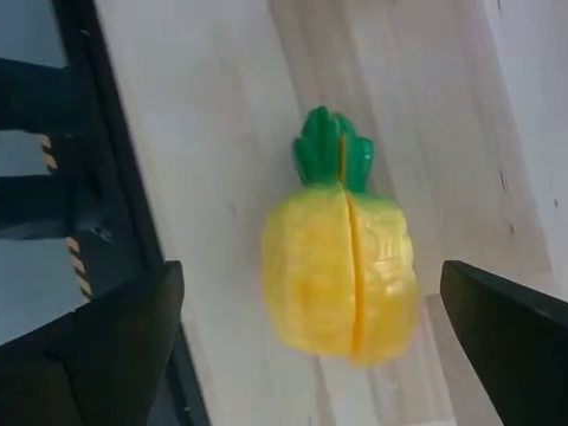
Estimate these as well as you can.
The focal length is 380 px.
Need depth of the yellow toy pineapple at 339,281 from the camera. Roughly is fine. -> 0.11 m.
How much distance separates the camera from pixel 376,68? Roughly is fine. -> 0.14 m.
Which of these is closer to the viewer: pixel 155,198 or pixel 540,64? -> Pixel 540,64.
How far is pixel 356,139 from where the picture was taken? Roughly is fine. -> 0.13 m.
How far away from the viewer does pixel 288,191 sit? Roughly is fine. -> 0.15 m.
